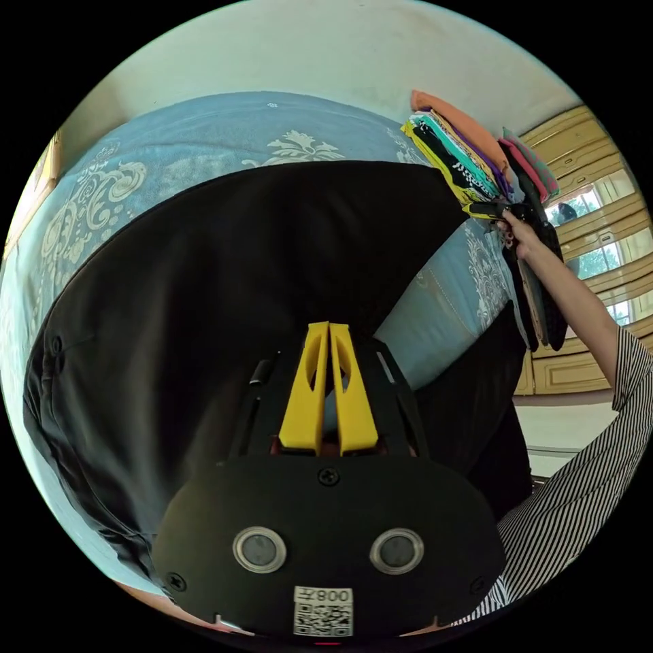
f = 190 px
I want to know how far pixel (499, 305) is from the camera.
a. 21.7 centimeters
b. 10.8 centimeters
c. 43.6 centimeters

c

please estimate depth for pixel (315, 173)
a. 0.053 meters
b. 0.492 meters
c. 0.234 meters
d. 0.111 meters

c

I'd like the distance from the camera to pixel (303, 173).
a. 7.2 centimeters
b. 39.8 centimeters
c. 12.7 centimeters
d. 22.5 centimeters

d

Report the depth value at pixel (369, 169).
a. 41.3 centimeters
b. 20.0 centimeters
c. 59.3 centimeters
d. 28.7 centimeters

d

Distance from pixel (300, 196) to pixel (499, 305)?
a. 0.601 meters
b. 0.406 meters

a

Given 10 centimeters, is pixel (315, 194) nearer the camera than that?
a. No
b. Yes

a

